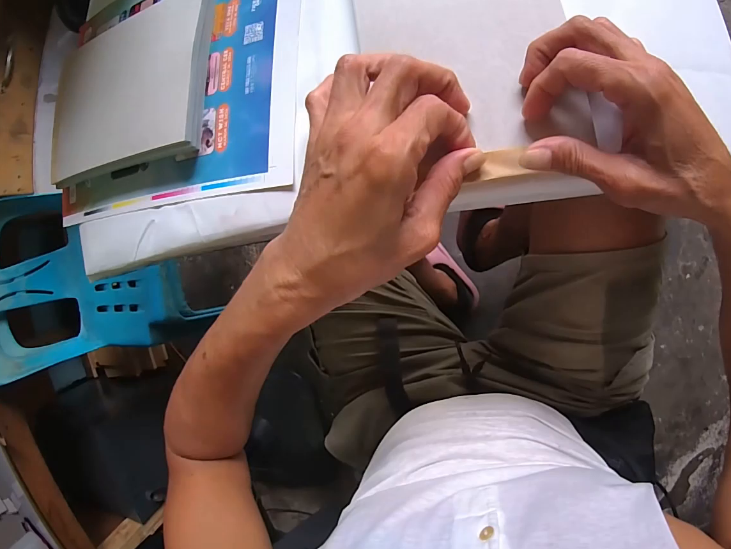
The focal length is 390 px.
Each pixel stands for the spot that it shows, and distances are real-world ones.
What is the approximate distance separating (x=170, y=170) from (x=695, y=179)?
351mm

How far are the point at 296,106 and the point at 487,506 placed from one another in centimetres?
31.2

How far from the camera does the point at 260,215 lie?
266 mm

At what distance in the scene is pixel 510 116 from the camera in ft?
0.69

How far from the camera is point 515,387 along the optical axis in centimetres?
41.9

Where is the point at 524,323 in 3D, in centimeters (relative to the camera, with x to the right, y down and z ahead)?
(17.5, 5.4, 40.7)

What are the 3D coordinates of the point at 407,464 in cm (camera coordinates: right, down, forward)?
(3.6, 18.9, 35.8)

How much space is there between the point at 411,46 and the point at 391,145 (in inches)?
4.05

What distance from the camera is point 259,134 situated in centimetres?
25.6

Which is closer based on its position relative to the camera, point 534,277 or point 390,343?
point 534,277

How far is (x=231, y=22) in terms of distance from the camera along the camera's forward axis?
25.1 cm

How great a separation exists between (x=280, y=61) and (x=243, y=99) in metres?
0.04

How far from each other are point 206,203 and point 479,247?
19.68 inches

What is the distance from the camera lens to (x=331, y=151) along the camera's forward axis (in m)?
0.19

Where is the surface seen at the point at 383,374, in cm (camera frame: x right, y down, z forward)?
(2.0, 12.2, 47.0)

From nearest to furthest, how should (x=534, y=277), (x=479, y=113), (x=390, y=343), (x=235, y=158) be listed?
1. (x=479, y=113)
2. (x=235, y=158)
3. (x=534, y=277)
4. (x=390, y=343)

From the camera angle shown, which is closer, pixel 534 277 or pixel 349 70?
pixel 349 70

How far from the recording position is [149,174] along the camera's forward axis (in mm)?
285

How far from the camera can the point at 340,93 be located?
19.6 cm

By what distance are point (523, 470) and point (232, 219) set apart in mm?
313

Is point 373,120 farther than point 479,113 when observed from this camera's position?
No

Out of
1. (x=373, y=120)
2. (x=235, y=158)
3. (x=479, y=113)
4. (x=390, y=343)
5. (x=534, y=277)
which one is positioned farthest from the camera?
(x=390, y=343)

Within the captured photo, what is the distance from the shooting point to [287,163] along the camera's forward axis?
252 mm
